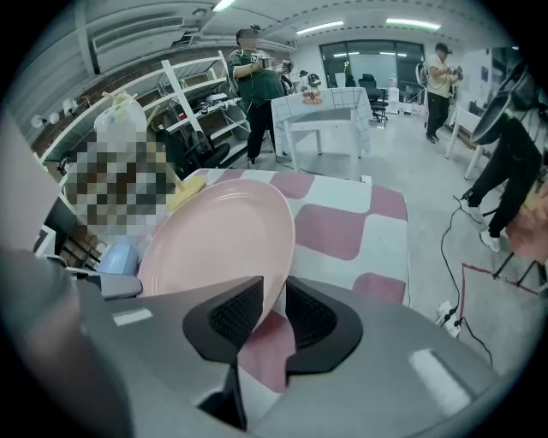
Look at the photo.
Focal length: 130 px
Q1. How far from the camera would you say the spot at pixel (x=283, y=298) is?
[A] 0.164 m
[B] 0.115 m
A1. B

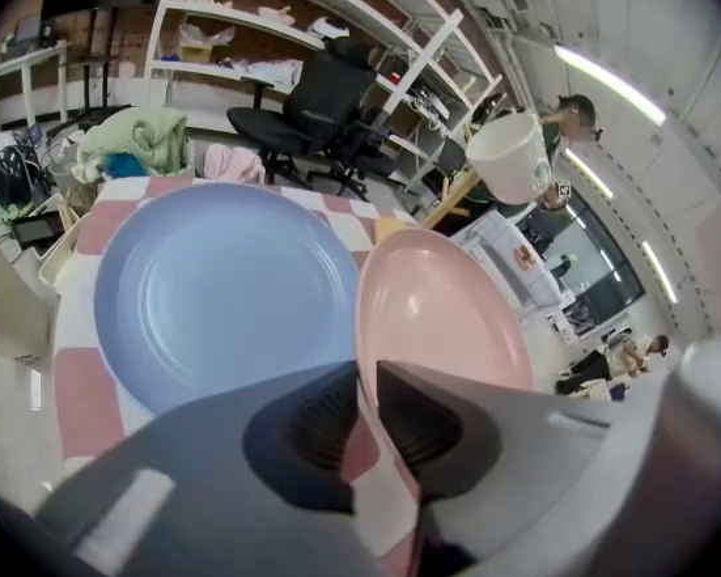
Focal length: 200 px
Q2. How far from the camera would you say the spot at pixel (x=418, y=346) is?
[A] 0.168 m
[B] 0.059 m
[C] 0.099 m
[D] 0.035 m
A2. A

